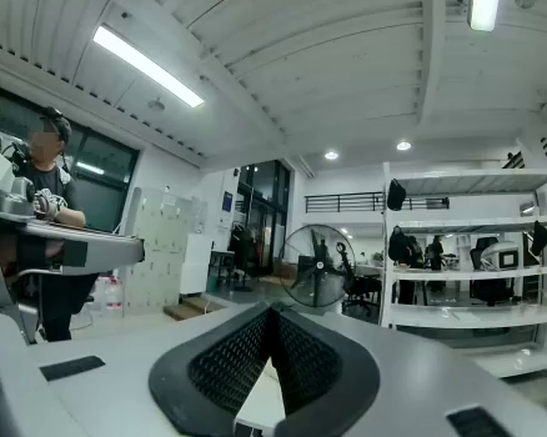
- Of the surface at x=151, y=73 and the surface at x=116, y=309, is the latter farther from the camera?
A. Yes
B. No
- A. Yes
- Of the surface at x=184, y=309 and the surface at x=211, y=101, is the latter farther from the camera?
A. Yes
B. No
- B. No
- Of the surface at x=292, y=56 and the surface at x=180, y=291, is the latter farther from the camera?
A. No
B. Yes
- B. Yes
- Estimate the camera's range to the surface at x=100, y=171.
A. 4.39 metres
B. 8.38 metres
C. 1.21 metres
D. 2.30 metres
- D. 2.30 metres
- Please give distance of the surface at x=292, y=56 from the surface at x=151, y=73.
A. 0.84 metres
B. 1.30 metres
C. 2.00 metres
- B. 1.30 metres
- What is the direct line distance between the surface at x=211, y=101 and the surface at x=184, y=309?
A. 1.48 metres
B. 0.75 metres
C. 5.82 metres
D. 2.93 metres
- D. 2.93 metres
